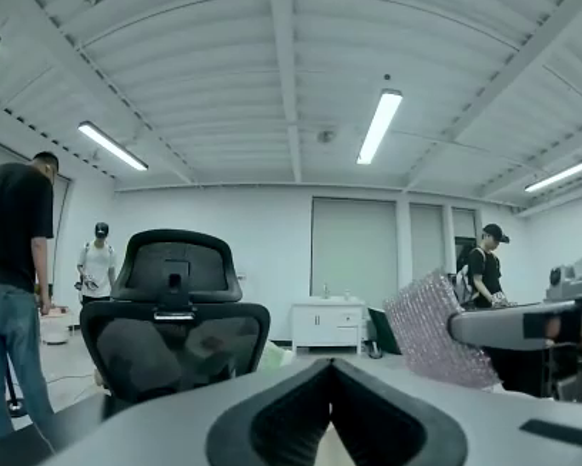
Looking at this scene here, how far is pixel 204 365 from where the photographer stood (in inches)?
20.80

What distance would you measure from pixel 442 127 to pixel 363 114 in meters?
1.011

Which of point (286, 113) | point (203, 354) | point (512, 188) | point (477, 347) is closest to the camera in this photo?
point (477, 347)

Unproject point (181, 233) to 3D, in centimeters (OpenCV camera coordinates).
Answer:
(-28.3, -0.3, 54.2)

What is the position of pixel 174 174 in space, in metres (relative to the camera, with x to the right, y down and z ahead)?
(-2.117, -1.073, 3.748)

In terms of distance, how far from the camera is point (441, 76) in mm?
1440

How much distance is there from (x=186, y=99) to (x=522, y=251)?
6479 millimetres

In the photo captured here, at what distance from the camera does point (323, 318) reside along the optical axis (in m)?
2.797

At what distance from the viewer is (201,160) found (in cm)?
335.5

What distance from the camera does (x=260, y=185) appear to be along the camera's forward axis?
150.51 inches

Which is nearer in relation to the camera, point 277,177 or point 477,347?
point 477,347

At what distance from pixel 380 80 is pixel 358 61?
29.1 cm

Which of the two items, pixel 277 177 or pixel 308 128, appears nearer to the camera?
pixel 308 128

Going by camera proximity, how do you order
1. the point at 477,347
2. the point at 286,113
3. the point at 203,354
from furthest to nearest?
the point at 286,113, the point at 203,354, the point at 477,347

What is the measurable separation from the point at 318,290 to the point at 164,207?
10.287 ft

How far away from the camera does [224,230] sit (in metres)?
3.646

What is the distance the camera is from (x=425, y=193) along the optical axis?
3.621 m

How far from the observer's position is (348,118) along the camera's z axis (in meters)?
2.271

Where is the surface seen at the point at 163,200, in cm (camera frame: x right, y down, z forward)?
(-237.3, -63.2, 381.9)

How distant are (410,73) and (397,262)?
2.898 metres

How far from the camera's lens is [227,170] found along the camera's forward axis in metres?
3.665

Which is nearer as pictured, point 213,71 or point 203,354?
point 203,354

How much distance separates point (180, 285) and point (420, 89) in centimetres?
243.1
